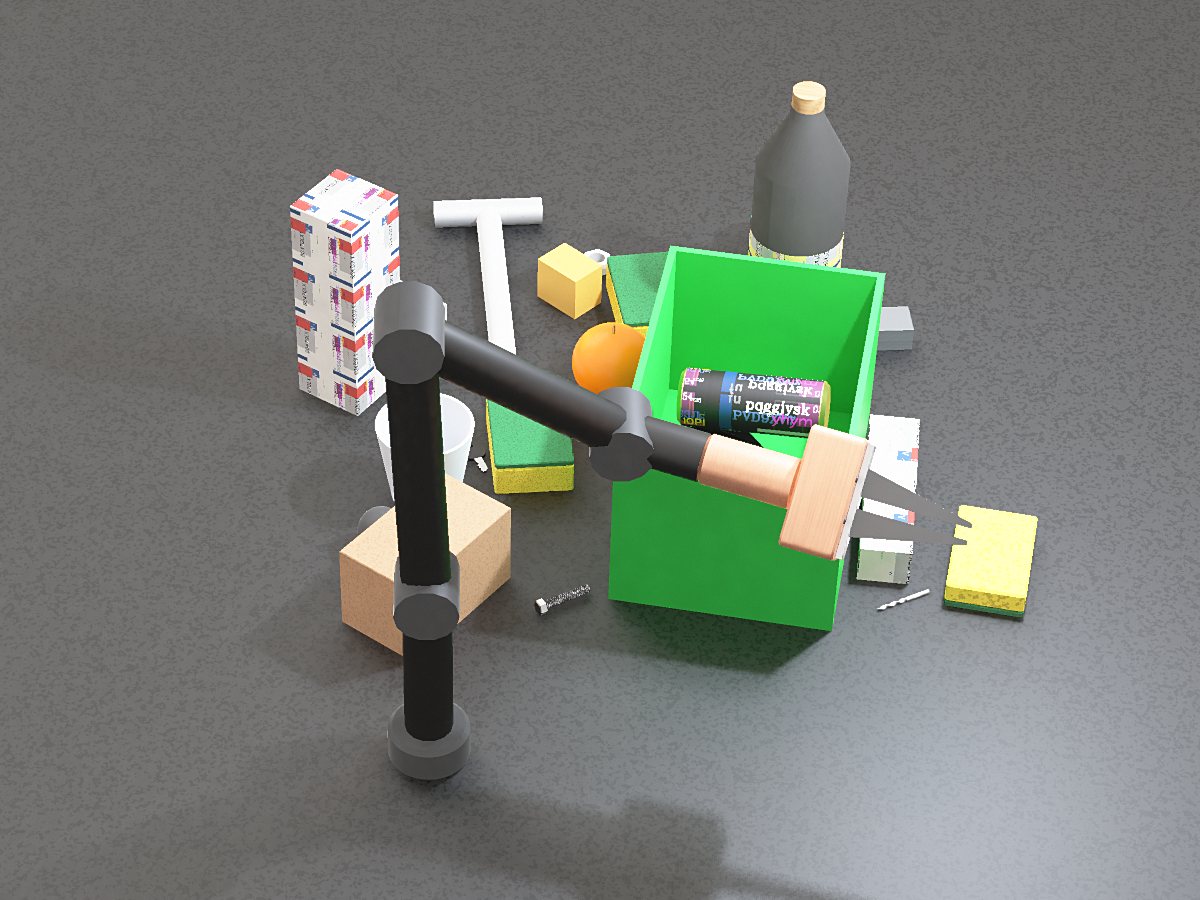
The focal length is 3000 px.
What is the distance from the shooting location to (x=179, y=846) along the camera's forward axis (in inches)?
95.97

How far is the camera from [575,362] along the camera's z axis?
9.328ft

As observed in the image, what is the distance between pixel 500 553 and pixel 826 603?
0.951 ft

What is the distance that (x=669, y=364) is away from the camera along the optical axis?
9.367 feet

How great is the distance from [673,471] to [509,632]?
30.2 cm

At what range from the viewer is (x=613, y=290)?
295.5cm

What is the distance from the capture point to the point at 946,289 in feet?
9.892

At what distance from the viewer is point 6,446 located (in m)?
2.799

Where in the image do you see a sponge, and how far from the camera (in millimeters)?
(991, 562), 2677 millimeters

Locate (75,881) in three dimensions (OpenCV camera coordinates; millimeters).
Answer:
(-421, 346, 2407)

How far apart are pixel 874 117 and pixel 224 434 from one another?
2.772 feet

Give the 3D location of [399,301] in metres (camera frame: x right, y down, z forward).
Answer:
(-0.148, -0.109, 2.209)

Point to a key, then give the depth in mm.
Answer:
(478, 455), 2802 mm

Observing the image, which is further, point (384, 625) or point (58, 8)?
point (58, 8)

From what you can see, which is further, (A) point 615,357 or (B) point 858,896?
(A) point 615,357

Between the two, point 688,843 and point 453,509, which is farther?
point 453,509

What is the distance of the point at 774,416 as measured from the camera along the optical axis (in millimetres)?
2684

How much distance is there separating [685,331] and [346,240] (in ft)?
1.121

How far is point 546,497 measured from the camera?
9.075 feet
